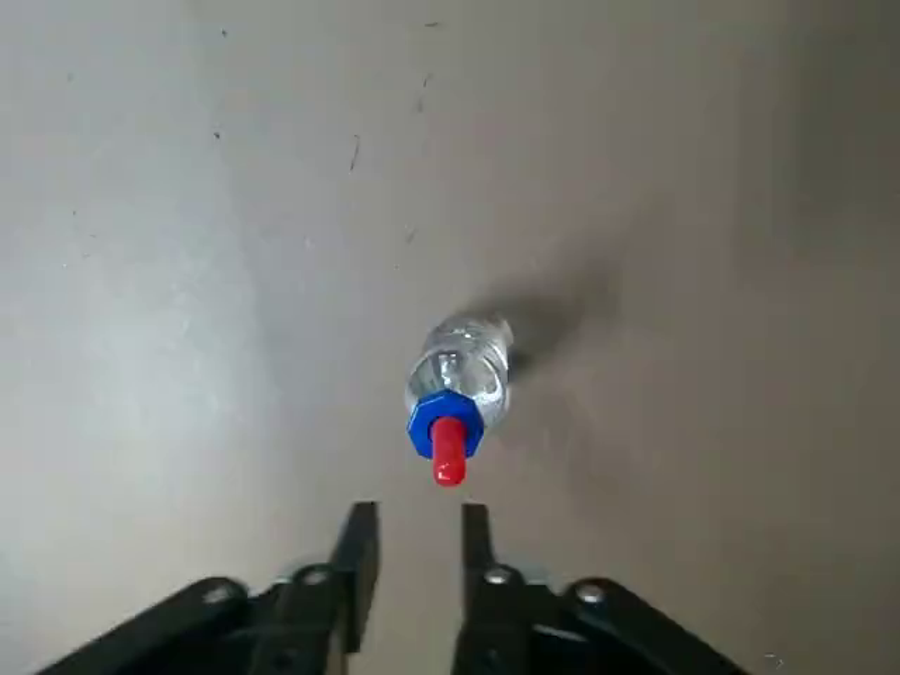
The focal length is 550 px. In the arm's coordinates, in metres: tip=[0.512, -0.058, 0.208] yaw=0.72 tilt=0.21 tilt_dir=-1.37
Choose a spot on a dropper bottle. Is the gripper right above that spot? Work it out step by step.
Dropper bottle: at (460, 377)
Where the gripper would land: (462, 371)
Gap right in the picture ≈ -0.001 m
Gap up in the picture ≈ -0.003 m
Picture right, in the arm's axes = (cos(yaw), sin(yaw)) = (cos(0.72), sin(0.72)) = (0.752, 0.659)
Picture up, in the arm's axes = (-sin(yaw), cos(yaw)) = (-0.659, 0.752)
Move = gap right · picture right + gap up · picture up = -0.001 · (0.752, 0.659) + (-0.003) · (-0.659, 0.752) = (0.001, -0.003) m
New position = tip + move = (0.512, -0.058) + (0.001, -0.003) = (0.513, -0.061) m
Length of the move = √(0.001² + (-0.003)²) = 0.003 m
Lined up (within 0.02 m)? 0.003 < 0.02, so yes
